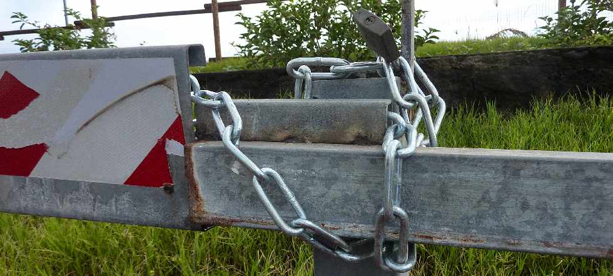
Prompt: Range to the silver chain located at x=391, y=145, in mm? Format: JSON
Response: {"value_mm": 932}

